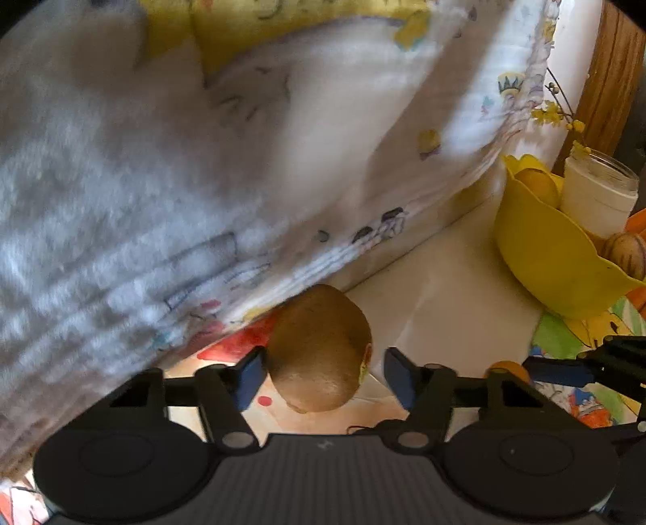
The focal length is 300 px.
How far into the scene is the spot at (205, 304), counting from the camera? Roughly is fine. It's about 3 inches away.
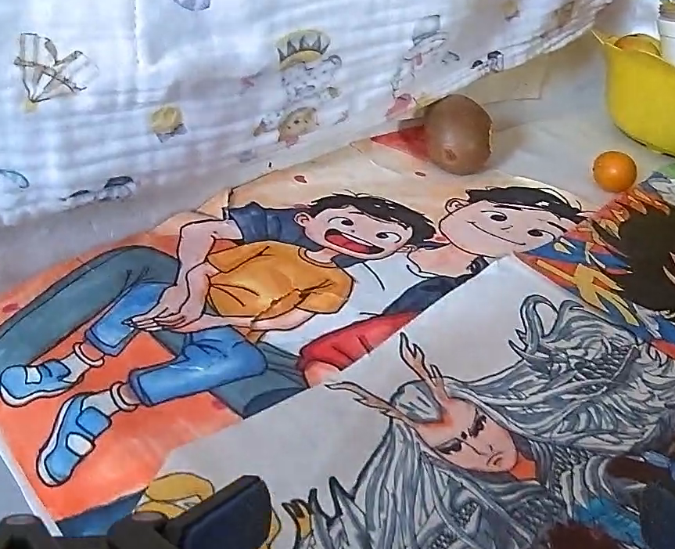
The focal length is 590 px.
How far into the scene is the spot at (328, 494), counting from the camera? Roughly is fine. It's about 7 inches away.
